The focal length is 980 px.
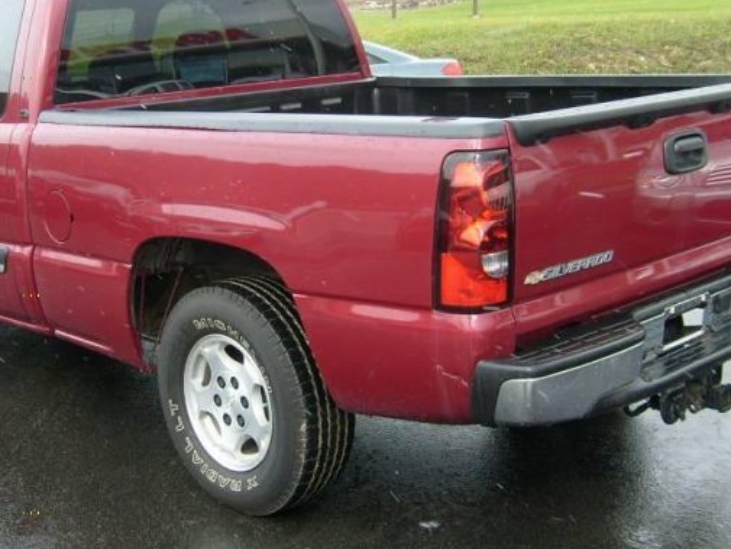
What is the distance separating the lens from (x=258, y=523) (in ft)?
11.7

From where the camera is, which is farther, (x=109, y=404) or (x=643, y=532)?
(x=109, y=404)

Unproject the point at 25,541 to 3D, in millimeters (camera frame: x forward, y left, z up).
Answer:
(3455, 1197, -936)

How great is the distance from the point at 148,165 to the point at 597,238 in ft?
5.17

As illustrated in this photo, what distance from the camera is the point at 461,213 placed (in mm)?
2734

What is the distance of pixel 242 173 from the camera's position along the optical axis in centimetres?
317

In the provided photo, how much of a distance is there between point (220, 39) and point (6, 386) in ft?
6.79

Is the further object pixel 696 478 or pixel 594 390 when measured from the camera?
pixel 696 478

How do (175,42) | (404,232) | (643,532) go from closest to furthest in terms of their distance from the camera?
(404,232) < (643,532) < (175,42)

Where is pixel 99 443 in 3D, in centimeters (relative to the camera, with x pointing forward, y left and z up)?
(426, 116, -74)

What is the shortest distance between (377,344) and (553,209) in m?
0.65

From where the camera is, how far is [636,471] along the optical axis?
3.93 meters

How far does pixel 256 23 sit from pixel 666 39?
13.3 meters

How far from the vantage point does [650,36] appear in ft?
54.9

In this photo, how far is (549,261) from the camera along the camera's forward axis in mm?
2916

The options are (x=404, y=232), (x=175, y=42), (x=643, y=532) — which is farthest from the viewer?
(x=175, y=42)

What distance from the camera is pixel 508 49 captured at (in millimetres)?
17426

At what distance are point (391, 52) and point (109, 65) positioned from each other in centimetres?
669

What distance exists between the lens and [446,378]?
2.86m

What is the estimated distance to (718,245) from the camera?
356 cm

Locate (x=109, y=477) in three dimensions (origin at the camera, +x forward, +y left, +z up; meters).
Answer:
(3.94, 1.03, -0.81)

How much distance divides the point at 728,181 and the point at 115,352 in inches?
95.1
